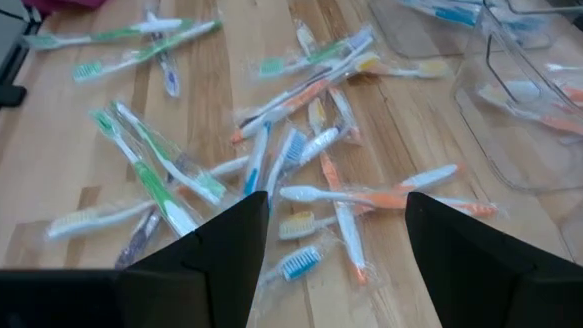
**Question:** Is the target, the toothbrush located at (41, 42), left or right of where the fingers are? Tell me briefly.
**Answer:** The toothbrush located at (41, 42) is positioned to the gripper's left.

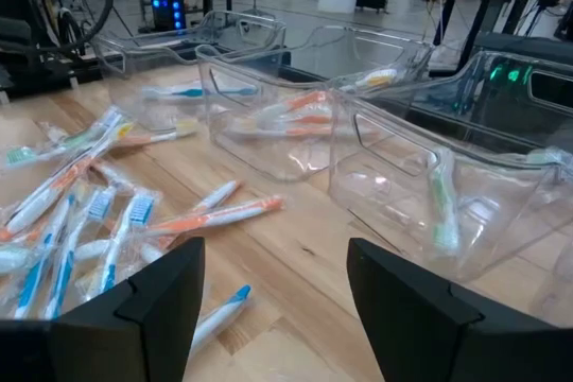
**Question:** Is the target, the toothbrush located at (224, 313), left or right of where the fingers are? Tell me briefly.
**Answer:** The toothbrush located at (224, 313) is positioned to the gripper's left.

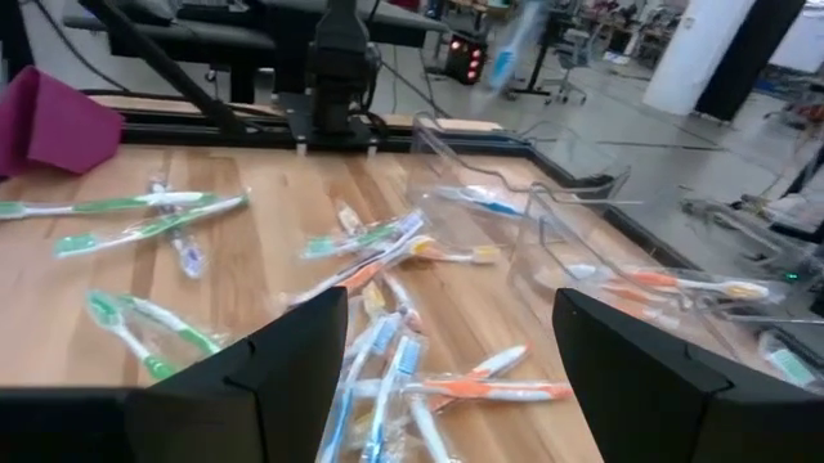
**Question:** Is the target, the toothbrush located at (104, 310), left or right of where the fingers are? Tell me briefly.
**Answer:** The toothbrush located at (104, 310) is positioned to the gripper's left.

